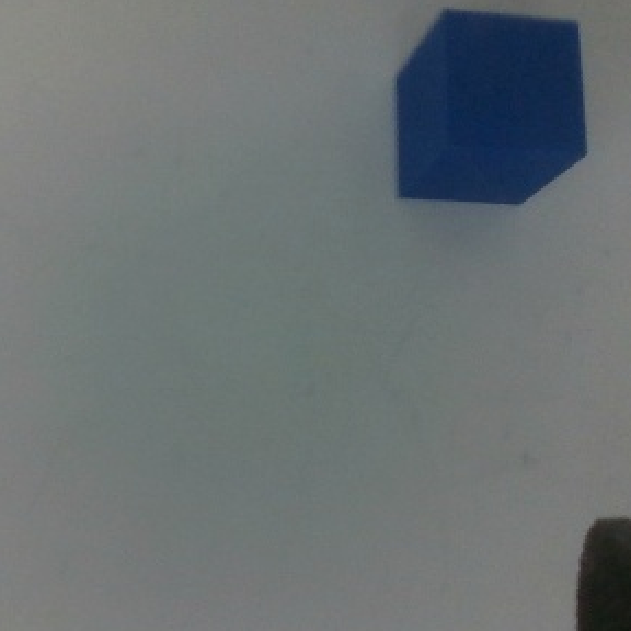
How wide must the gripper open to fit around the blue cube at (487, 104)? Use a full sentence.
To fit around the blue cube at (487, 104), the fingers should spread 7.0 centimetres.

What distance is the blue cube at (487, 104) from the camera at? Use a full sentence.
From where the picture was taken, the blue cube at (487, 104) is about 33.6 centimetres away.

